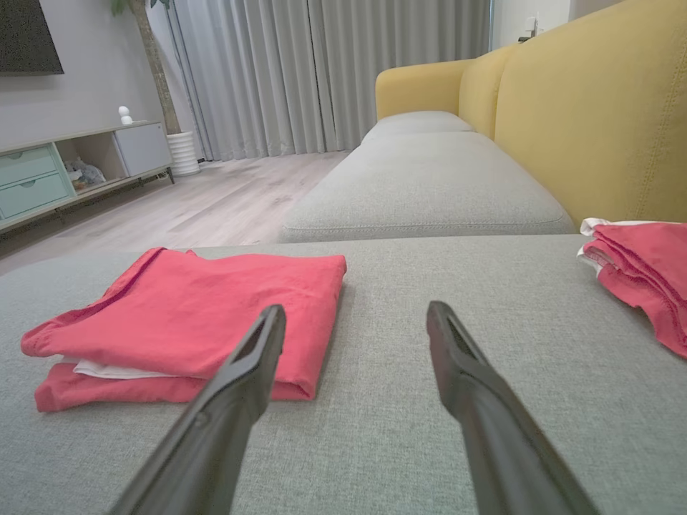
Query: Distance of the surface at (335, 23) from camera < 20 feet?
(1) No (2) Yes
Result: (2)
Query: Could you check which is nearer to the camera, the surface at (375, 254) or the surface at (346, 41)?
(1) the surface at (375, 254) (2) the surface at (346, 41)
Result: (1)
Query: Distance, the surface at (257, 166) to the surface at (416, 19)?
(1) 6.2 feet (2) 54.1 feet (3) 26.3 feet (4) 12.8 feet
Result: (1)
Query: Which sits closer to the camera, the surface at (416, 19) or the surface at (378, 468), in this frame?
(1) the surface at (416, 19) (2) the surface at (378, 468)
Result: (2)
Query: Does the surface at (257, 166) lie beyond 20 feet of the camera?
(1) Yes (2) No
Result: (2)
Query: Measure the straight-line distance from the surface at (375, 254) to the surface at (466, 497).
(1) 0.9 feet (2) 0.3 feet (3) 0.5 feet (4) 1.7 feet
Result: (1)
